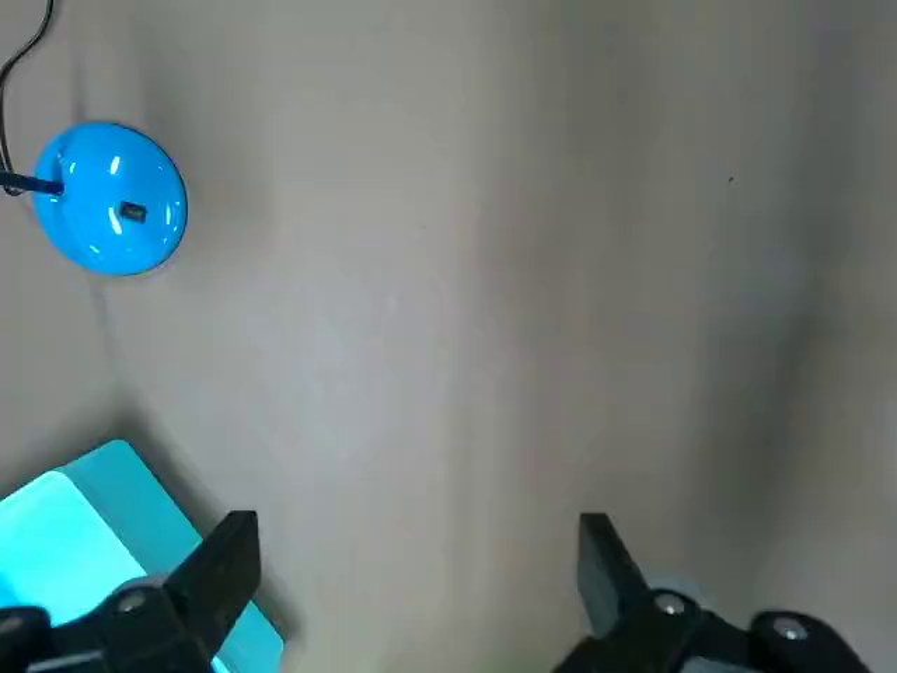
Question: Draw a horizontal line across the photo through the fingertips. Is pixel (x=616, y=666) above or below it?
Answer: Below

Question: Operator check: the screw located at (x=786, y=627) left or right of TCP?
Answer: Right

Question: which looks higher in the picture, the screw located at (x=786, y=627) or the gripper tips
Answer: The gripper tips

